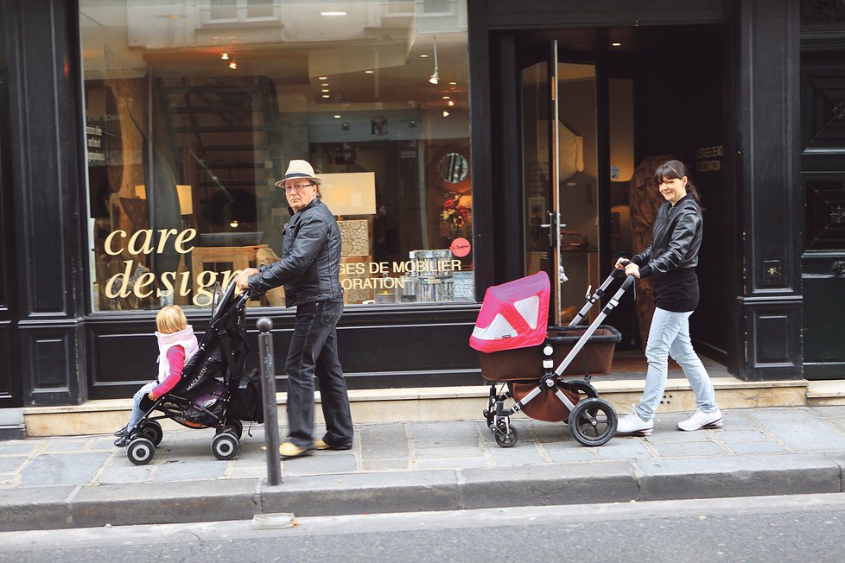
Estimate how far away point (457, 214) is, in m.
7.60
